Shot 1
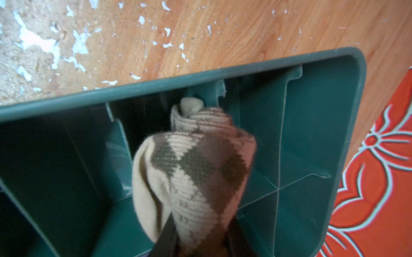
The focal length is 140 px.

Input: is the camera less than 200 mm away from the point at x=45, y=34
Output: yep
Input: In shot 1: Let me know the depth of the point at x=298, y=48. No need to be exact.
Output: 189 mm
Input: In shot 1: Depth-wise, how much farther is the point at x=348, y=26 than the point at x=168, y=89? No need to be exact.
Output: 139 mm
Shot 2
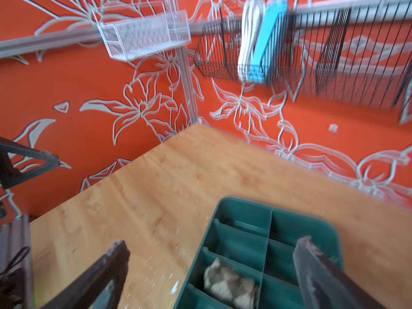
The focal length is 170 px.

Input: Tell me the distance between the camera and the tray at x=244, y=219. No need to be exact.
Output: 427 mm
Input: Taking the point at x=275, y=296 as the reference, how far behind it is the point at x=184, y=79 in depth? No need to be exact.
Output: 507 mm
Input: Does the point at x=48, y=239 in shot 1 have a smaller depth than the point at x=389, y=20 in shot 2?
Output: yep
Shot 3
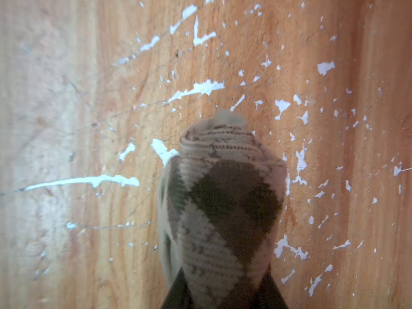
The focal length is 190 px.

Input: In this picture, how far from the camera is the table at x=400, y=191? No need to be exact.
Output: 195 mm
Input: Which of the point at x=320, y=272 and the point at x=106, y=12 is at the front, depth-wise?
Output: the point at x=106, y=12
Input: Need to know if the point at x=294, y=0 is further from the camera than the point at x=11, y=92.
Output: yep
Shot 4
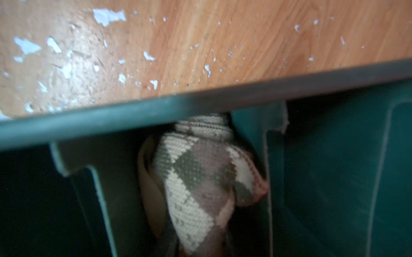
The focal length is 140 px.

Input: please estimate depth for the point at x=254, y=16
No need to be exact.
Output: 112 mm
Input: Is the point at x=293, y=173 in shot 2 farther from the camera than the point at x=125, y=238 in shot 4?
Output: yep
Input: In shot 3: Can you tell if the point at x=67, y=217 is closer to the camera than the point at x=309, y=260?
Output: yep
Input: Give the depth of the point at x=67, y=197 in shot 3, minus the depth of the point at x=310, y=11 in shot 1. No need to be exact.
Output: -73 mm
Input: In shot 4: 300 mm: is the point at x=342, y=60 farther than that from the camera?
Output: nope
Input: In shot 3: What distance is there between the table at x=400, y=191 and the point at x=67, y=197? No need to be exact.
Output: 299 mm
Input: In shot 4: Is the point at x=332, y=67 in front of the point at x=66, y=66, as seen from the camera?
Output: nope
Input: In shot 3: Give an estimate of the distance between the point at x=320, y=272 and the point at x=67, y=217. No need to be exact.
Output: 196 mm
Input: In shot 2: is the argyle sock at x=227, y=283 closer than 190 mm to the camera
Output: nope
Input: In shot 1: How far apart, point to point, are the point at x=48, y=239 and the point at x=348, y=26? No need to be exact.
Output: 381 mm
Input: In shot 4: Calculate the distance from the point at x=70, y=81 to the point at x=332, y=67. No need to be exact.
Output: 212 mm
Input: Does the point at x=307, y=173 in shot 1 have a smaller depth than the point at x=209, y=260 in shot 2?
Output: yep
